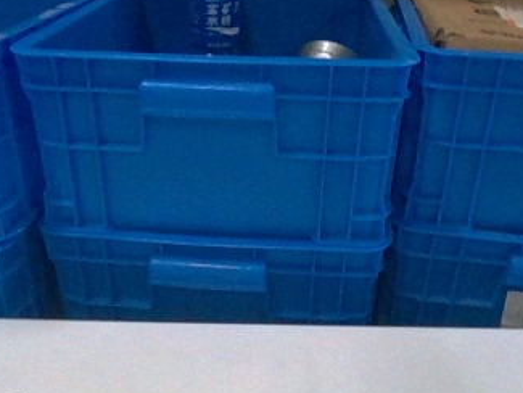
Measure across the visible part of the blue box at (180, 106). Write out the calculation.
Physical size ≈ 29.5 cm
Endpoints: (33, 102), (399, 112)
Apparent size = √((399 − 33)² + (112 − 102)²) = 366 px
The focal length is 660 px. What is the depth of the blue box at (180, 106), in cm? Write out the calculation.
Depth = focal length × physical size ÷ apparent size = 660 × 29.5 ÷ 366 = 53.2 cm
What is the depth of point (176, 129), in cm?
53.0
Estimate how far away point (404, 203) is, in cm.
60.6
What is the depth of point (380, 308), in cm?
69.6
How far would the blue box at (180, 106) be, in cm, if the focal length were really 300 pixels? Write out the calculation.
Depth = focal length × physical size ÷ apparent size = 300 × 29.5 ÷ 366 = 24.2 cm
